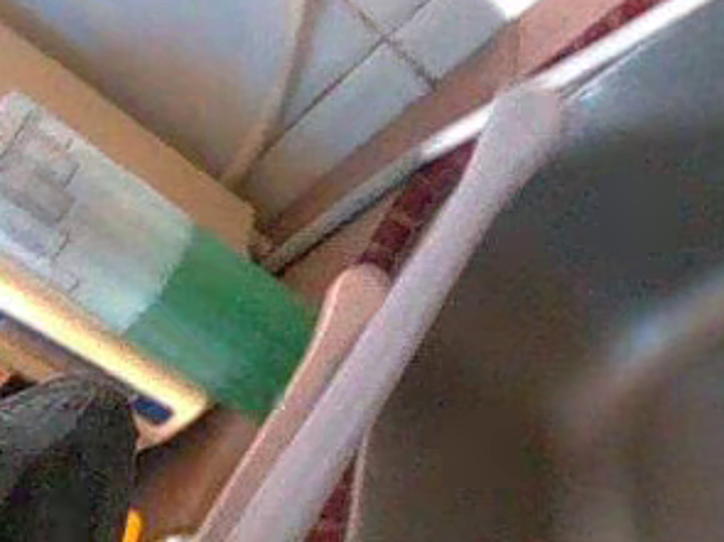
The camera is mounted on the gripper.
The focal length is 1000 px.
Less than 0.23 m between the lens and the point at <180, 454>? (Y/N)
Answer: N
What's the range from the camera to the point at <496, 369> (meters)? Digits only.
Answer: 0.464
Can you tell how far the point at <656, 185> is from the camera (meters)? Digits only.
Answer: 0.438
How far into the scene is the point at <555, 40>, counting from the camera (meters)? Digits only.
Answer: 0.444
What is the depth value of the point at <521, 297> (meters)? Digits only.
Answer: 0.467
